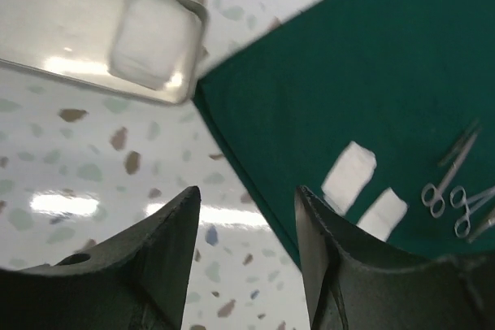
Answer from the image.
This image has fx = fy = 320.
The remaining forward travel before the fingers are even with the metal tray at (x=62, y=0) is 16.2 centimetres.
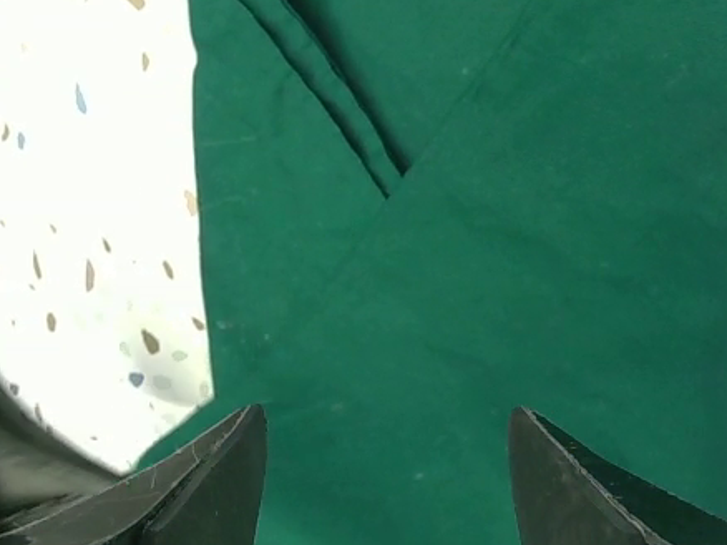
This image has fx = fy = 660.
The remaining forward travel before the fingers are even with the green cloth at (x=498, y=163) is 12.4 centimetres.
